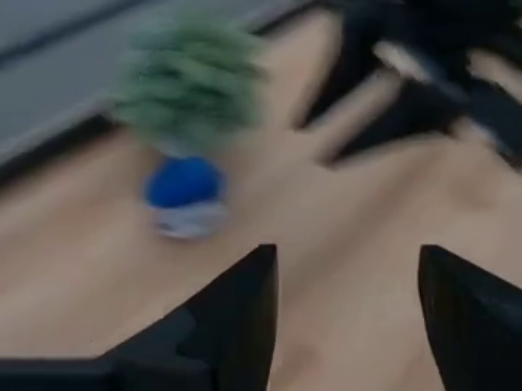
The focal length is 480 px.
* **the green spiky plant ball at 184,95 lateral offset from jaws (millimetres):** left by 120
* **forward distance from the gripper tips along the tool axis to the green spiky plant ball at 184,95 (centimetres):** 32.4
